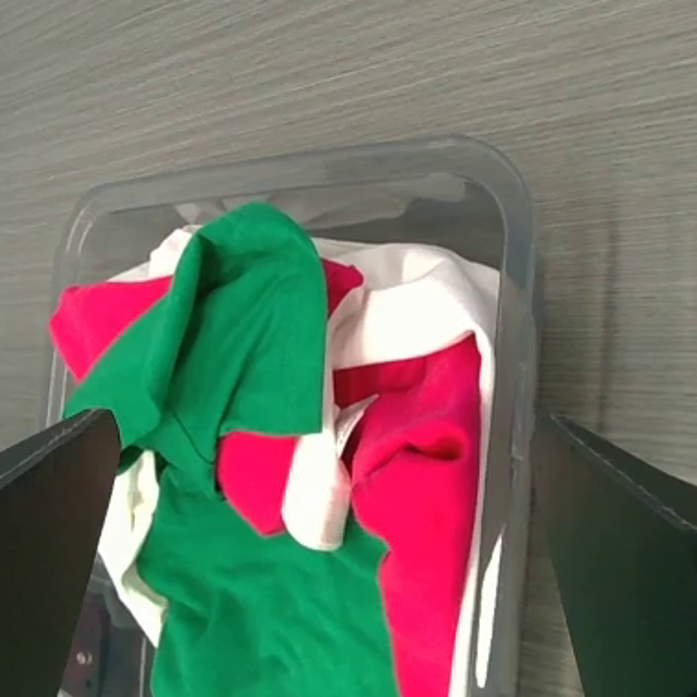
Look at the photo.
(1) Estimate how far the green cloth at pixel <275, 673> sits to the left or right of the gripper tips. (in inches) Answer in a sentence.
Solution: The sideways correction needed to align the end effector with the green cloth at pixel <275, 673> is 1.1 inches to the left.
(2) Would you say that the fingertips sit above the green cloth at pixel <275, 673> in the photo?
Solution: Yes.
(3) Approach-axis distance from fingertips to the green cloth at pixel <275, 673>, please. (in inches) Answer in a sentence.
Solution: The forward distance from the fingertips along the gripper's pointing direction to the green cloth at pixel <275, 673> is 1.0 inches.
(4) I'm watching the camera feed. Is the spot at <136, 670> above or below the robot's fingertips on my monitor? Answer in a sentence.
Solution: In the image, the spot at <136, 670> is below the robot's fingertips.
